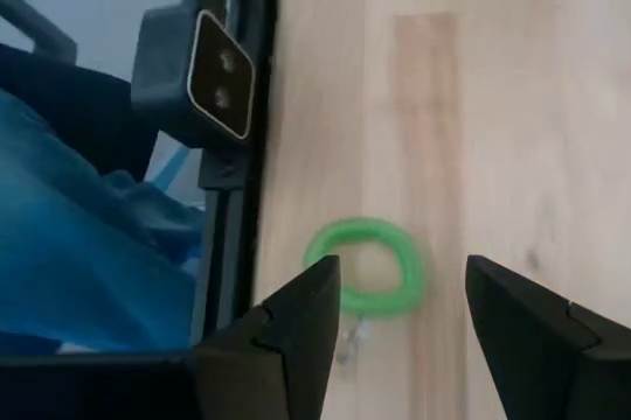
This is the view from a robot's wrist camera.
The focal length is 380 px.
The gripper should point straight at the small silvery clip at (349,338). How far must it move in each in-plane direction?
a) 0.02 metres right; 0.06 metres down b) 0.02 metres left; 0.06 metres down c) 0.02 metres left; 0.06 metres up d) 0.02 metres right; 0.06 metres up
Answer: b
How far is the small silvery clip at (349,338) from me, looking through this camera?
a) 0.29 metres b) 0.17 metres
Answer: b
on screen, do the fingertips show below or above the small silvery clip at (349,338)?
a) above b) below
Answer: a
